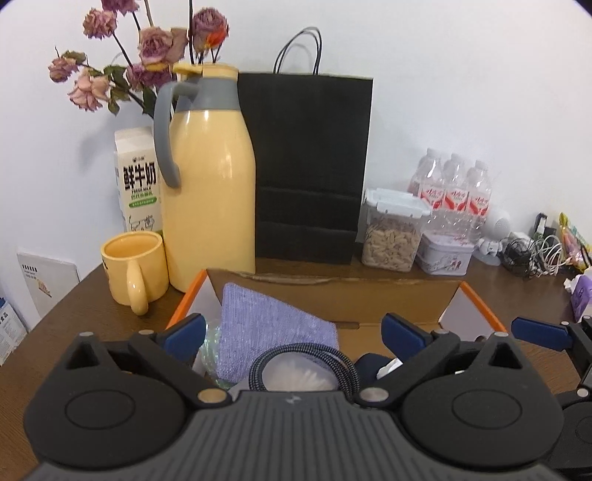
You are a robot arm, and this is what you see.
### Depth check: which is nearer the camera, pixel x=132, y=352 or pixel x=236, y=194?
pixel x=132, y=352

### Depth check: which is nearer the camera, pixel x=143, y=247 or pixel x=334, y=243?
pixel x=143, y=247

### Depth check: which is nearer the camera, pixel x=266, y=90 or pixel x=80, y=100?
pixel x=80, y=100

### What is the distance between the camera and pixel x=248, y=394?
0.060 m

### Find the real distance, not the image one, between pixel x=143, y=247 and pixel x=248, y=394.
0.389 m

